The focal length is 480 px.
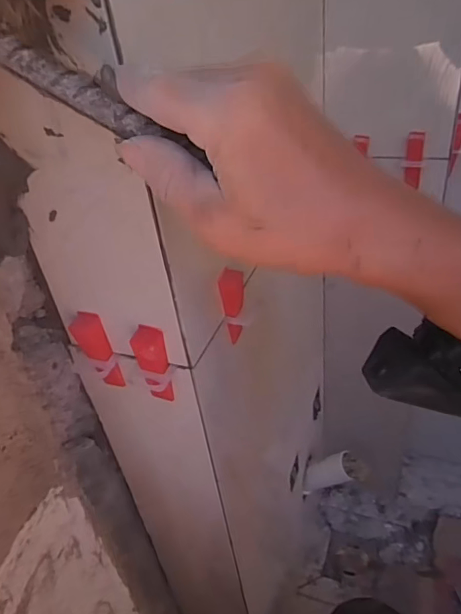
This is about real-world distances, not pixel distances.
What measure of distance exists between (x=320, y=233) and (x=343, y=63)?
19.34 inches

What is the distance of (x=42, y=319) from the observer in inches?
15.92

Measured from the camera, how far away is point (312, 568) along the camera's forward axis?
0.987 meters

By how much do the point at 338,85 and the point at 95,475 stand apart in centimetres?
54.1

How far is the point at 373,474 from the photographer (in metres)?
1.095

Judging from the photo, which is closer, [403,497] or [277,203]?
[277,203]

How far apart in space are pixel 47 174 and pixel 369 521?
1012 mm

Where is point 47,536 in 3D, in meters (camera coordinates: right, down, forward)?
(-0.163, 0.204, 0.426)

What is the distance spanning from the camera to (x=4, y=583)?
38.2cm

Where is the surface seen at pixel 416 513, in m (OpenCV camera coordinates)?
(0.406, 0.450, 1.039)

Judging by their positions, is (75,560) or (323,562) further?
(323,562)

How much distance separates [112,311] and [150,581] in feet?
1.406

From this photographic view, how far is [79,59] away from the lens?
0.244 meters

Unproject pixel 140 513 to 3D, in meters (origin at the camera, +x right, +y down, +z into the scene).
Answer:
(-0.106, 0.241, 0.560)

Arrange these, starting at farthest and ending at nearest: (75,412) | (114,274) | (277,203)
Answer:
(75,412) > (114,274) > (277,203)

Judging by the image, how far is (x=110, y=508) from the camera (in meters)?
0.514

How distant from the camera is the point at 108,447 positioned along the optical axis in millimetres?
493

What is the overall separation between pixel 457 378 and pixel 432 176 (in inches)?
18.06

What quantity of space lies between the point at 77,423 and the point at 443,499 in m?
0.937

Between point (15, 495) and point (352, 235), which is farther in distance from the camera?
point (15, 495)

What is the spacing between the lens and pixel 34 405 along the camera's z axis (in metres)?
0.380

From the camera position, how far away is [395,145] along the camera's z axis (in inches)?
24.17

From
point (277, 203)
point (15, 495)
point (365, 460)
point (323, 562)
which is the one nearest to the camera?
point (277, 203)
